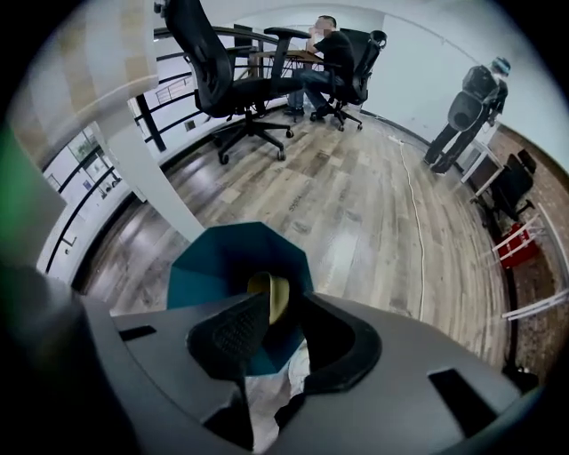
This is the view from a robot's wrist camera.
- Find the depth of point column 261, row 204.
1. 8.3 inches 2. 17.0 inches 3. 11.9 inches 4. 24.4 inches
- 4
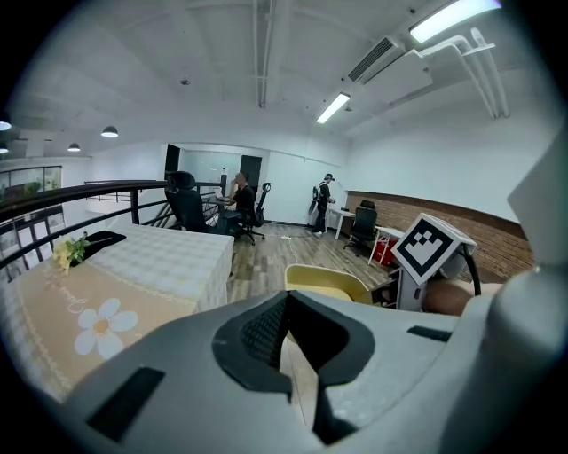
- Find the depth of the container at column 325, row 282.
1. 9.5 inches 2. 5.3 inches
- 1
